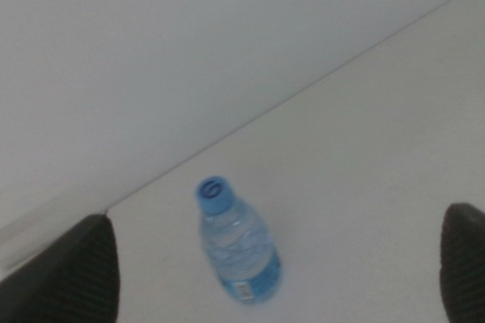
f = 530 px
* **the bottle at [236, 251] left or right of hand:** left
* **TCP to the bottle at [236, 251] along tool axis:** 308 millimeters
